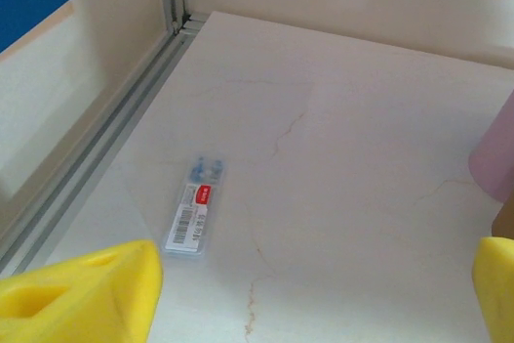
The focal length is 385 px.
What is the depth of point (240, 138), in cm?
49.5
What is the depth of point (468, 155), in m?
0.526
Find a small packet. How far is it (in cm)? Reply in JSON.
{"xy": [195, 205], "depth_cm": 39.7}
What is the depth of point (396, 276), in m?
0.389
